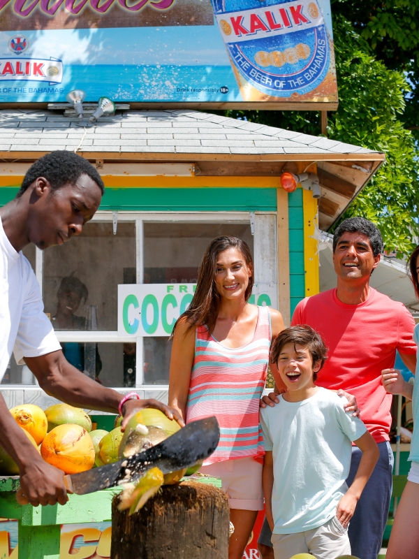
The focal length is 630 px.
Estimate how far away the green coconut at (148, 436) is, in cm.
212.3
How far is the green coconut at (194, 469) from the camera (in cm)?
225.0
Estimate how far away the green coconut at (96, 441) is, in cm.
330.6
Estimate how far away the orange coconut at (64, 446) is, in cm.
293.8
